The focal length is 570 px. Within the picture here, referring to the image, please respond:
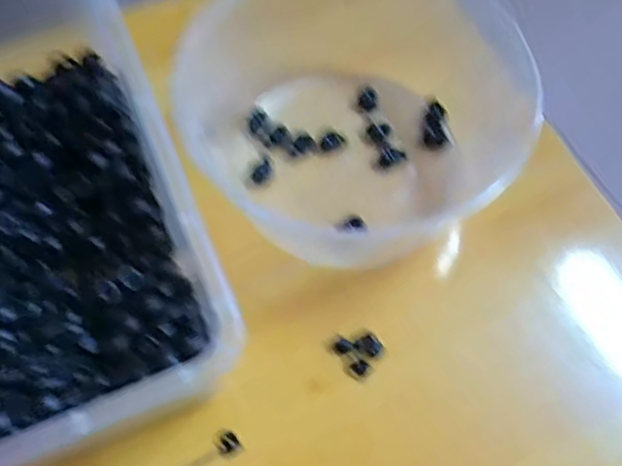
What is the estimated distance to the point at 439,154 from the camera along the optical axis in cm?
44.6

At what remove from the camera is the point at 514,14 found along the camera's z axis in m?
1.672

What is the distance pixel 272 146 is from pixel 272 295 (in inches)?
4.93

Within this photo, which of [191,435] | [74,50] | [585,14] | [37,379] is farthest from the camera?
[585,14]

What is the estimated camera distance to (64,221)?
1.276 ft

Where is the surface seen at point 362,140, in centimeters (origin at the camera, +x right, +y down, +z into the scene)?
(4.1, -7.4, 45.1)

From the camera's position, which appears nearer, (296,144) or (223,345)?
(223,345)

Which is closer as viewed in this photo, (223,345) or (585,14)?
(223,345)

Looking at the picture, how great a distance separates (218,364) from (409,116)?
287 mm

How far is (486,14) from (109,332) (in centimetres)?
171.0

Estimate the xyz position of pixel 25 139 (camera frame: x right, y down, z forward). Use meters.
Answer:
(-0.196, -0.064, 0.388)

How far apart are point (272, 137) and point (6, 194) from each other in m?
0.192

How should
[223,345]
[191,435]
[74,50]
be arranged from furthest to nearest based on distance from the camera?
[74,50] → [191,435] → [223,345]

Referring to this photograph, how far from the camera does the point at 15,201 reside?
381mm

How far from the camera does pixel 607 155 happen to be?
1.824 m

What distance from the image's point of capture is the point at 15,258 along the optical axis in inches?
14.76

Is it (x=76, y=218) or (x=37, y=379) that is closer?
(x=37, y=379)

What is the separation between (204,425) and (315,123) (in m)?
0.240

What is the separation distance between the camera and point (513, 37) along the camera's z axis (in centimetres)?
177.2

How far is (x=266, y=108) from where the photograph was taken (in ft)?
1.493

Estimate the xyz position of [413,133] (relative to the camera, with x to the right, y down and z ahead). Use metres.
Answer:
(0.082, -0.080, 0.453)

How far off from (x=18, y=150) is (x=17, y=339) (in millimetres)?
128

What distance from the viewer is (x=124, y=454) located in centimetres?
35.0
